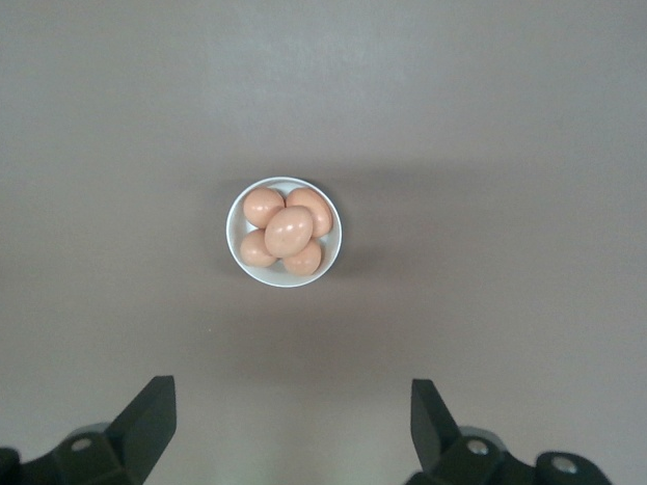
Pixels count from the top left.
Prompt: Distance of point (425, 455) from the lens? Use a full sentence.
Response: Along the camera's viewing axis, point (425, 455) is 12.8 cm out.

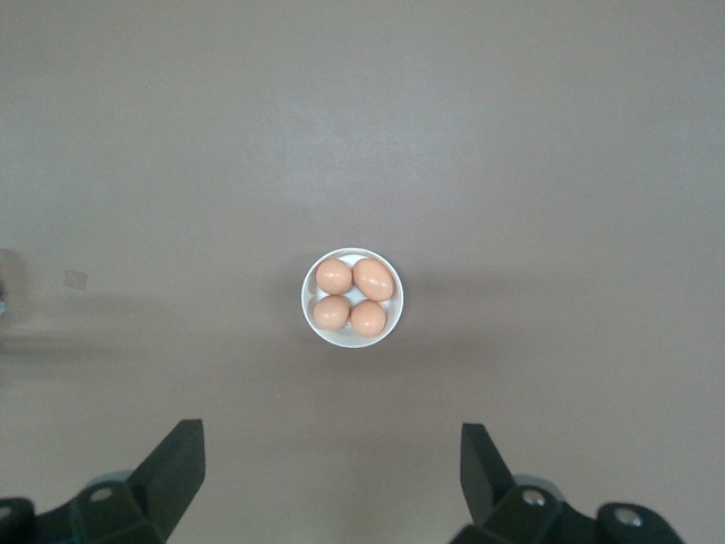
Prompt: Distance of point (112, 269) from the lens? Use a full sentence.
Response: Along the camera's viewing axis, point (112, 269) is 56.3 cm out.

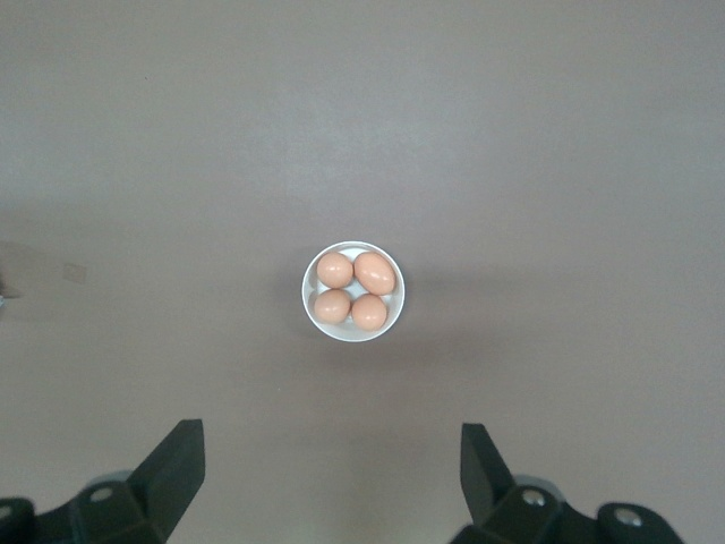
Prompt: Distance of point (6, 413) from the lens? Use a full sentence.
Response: Along the camera's viewing axis, point (6, 413) is 59.7 cm out.

